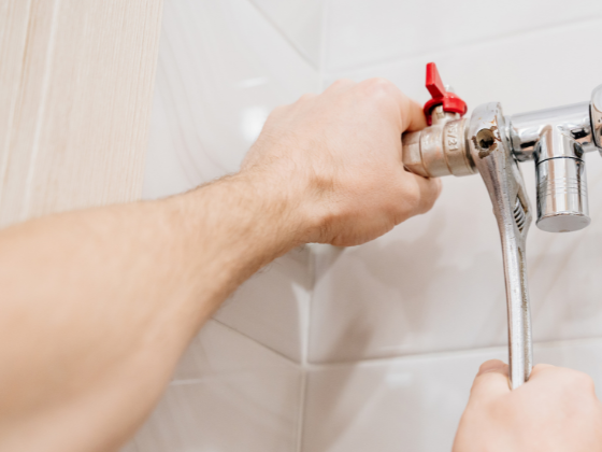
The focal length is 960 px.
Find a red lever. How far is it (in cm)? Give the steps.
Pixel: (441, 95)
Opposite edges: (427, 64), (461, 115)
Size in pixels = sqrt((461 - 427)**2 + (115 - 64)**2) = 61 px
Real size ~ 3.5 cm
Distance from the camera = focal length * real size / size in pixels = 960 * 3.5 / 61 = 55.1 cm
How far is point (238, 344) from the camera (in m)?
0.56
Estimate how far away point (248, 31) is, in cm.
61.4
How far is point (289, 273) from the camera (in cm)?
61.1
